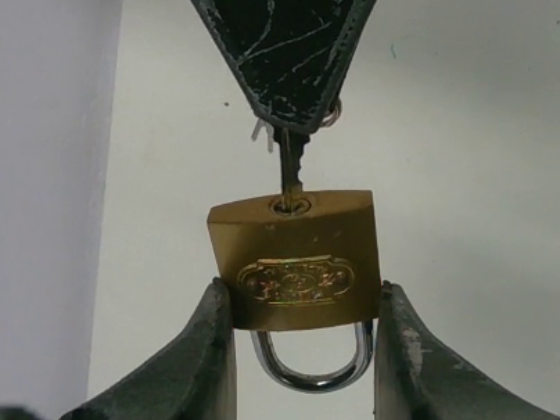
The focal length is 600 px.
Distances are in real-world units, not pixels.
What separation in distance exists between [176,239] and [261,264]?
50.6 cm

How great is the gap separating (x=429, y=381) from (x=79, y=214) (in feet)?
2.395

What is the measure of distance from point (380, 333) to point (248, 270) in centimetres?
3.2

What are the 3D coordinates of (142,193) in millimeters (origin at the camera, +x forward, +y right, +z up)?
(674, -151, 18)

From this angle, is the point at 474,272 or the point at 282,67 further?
the point at 474,272

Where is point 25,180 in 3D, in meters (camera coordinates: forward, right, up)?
(0.710, -0.292, 0.033)

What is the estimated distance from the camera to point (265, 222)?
0.127 m

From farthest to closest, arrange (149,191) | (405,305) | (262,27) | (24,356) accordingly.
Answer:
(24,356) → (149,191) → (405,305) → (262,27)

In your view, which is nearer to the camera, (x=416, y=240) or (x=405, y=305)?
(x=405, y=305)

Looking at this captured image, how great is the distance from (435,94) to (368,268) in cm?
27.8

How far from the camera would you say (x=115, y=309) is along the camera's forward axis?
29.38 inches

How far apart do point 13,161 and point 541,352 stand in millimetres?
590

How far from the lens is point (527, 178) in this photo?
339 millimetres

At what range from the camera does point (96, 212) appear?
76.6 cm

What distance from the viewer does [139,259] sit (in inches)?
27.24

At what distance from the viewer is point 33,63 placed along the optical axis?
67.4 centimetres

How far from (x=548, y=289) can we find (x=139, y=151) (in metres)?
0.473

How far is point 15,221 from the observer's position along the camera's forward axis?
716mm

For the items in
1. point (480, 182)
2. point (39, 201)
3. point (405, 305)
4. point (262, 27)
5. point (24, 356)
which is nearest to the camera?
point (262, 27)

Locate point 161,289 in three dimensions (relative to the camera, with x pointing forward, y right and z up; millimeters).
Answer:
(657, -127, -86)

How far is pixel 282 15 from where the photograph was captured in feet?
0.334

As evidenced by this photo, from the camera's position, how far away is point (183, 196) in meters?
0.612

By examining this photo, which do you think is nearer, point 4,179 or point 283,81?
point 283,81
